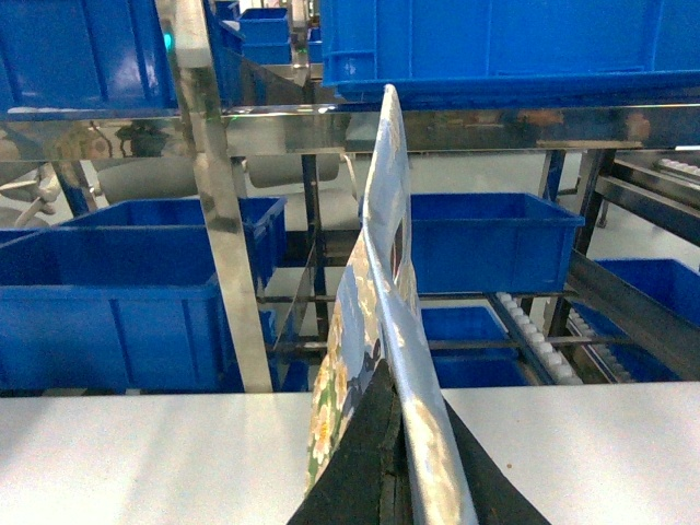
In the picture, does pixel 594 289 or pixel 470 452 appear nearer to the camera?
pixel 470 452

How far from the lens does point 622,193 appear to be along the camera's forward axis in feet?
3.301

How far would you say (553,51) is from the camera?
1.196 ft

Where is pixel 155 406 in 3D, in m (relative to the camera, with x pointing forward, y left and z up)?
(0.547, 0.254, -0.170)

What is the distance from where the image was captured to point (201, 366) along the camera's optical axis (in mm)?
629

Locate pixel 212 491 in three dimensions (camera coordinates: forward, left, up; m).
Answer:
(0.455, 0.152, -0.232)

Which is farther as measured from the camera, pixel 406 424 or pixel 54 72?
pixel 54 72

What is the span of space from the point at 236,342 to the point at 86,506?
0.722 feet

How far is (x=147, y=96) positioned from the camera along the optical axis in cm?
64.0

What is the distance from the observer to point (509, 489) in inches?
2.52

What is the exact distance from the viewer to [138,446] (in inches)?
19.79

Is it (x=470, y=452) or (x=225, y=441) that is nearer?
(x=470, y=452)

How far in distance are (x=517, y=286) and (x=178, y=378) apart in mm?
713

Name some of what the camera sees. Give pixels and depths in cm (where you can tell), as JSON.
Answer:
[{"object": "flower gift bag", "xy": [377, 264]}, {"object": "light-grey table", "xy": [143, 461], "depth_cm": 48.8}, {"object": "conveyor rollers", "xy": [536, 340], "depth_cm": 77.6}]

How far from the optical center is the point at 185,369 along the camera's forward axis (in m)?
0.629

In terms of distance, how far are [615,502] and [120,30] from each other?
32.85 inches

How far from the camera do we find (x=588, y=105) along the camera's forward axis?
39.1 centimetres
